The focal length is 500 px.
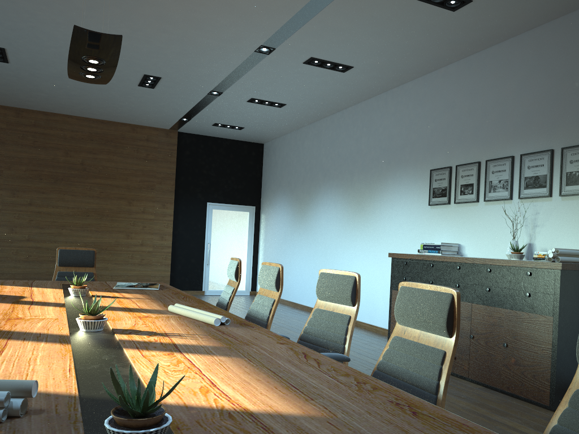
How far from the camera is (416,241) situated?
22.7ft

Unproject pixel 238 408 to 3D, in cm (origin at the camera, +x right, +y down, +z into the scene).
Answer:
(-14, 47, 141)

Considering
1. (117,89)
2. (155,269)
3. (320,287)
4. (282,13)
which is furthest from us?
(155,269)

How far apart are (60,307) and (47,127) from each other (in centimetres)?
823

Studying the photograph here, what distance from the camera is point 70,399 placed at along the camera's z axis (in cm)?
141

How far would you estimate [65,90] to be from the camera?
8.58 m

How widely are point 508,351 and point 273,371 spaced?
3449mm

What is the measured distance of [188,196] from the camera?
37.7ft

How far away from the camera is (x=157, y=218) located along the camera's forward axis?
1110cm

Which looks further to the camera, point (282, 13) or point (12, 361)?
point (282, 13)

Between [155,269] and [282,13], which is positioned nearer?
[282,13]

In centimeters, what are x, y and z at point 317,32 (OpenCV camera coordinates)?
(32, -238, 573)

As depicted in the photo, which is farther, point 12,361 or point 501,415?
point 501,415

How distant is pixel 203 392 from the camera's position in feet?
5.06

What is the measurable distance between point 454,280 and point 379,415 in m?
4.07

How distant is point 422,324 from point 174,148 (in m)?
9.88

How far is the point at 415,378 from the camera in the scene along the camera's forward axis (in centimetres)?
212

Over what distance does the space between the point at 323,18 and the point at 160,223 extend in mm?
6884

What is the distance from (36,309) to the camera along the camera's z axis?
119 inches

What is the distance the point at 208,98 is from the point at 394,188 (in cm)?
360

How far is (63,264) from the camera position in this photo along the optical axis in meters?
5.32

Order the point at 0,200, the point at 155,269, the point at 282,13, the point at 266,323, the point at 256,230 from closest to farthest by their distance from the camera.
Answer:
the point at 266,323
the point at 282,13
the point at 0,200
the point at 155,269
the point at 256,230

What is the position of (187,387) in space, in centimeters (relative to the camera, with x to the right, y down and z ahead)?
(-32, 47, 159)
